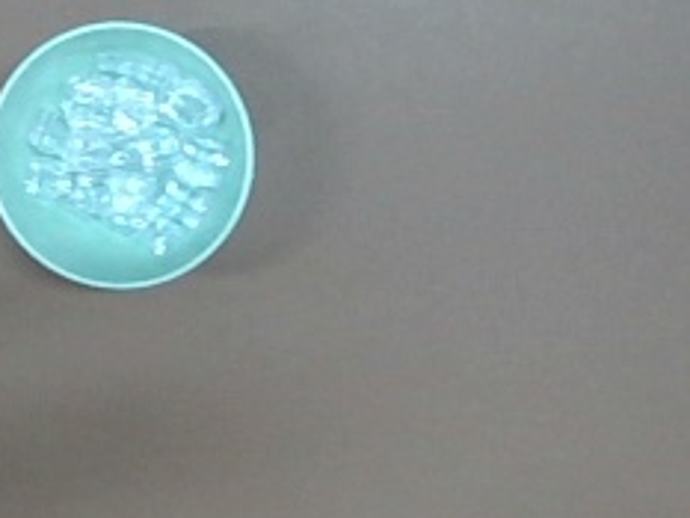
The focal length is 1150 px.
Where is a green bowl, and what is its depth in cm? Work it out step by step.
Location: (72, 244)
Opposite edges: (119, 22), (119, 288)
Size in pixels = 288 − 22 = 266 px
Physical size ≈ 13.8 cm
Depth = focal length × physical size / size in pixels = 1150 × 13.8 / 266 = 59.7 cm
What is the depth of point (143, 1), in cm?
62.0
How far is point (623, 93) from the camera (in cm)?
62.5
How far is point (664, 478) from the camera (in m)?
0.65
